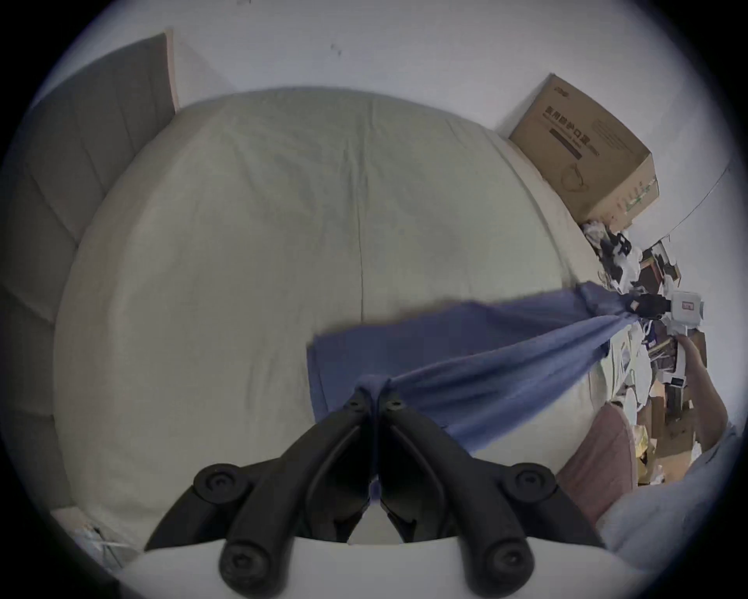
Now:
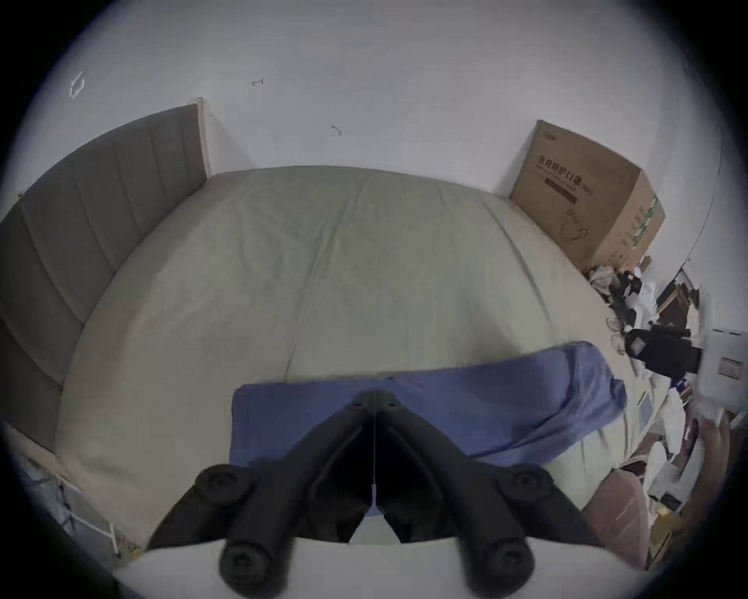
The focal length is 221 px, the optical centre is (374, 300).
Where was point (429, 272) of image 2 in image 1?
[468, 207]
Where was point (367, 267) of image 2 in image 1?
[411, 197]
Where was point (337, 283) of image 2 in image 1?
[385, 213]
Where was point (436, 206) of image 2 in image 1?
[451, 138]
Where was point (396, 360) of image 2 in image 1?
[464, 298]
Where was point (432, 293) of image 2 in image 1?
[477, 229]
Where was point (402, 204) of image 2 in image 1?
[419, 132]
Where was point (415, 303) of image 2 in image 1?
[465, 238]
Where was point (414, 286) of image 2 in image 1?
[459, 221]
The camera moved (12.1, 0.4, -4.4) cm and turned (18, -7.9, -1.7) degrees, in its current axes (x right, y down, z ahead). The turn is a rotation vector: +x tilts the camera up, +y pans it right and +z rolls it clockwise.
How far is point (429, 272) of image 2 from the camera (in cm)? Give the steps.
Same point in image 1: (468, 207)
Lens distortion: too large to triangulate
Estimated depth ≈ 40.9 cm
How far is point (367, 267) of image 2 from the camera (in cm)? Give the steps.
Same point in image 1: (411, 197)
Lens distortion: too large to triangulate
Estimated depth ≈ 39.3 cm
